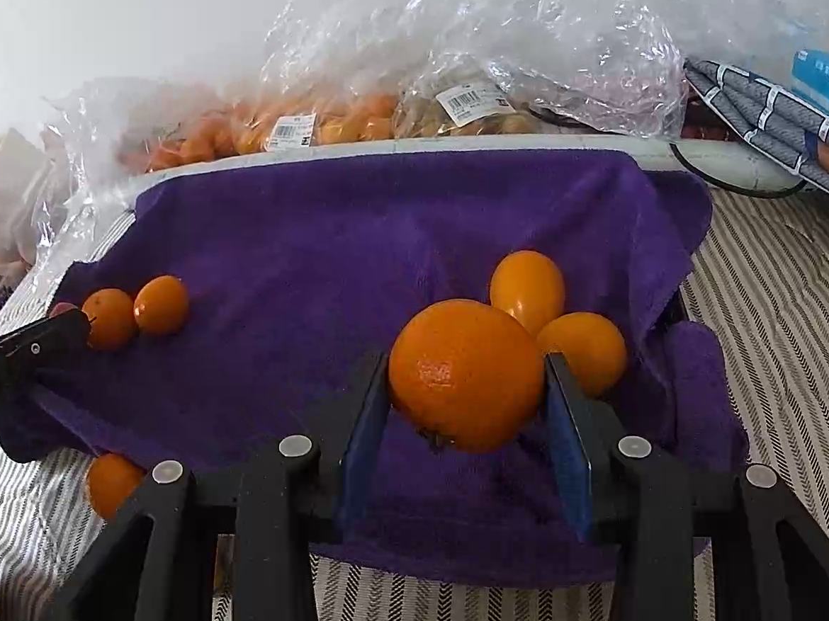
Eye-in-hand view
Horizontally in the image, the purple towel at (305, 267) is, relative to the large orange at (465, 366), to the left.
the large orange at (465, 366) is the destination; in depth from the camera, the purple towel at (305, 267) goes closer
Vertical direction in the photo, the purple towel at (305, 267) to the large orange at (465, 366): down.
